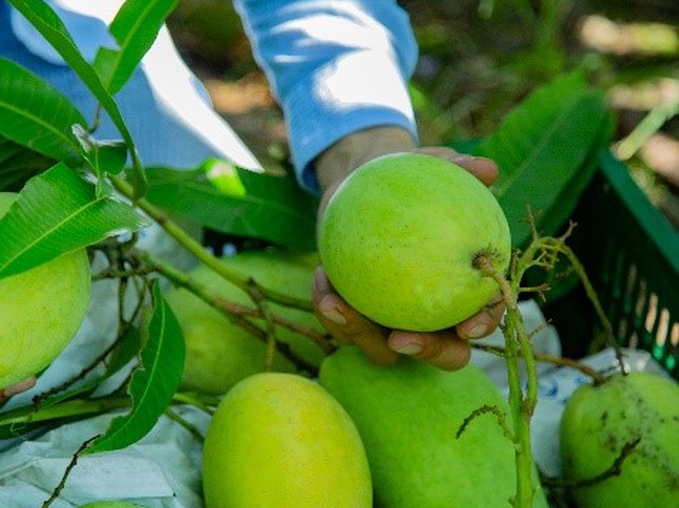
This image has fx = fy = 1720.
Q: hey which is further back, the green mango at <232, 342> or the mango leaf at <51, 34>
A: green mango
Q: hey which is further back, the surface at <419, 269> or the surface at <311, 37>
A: surface at <311, 37>
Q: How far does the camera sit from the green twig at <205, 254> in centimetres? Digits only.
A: 92.8
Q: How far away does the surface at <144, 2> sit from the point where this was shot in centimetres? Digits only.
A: 87.3
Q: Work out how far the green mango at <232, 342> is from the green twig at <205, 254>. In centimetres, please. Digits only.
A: 5.5
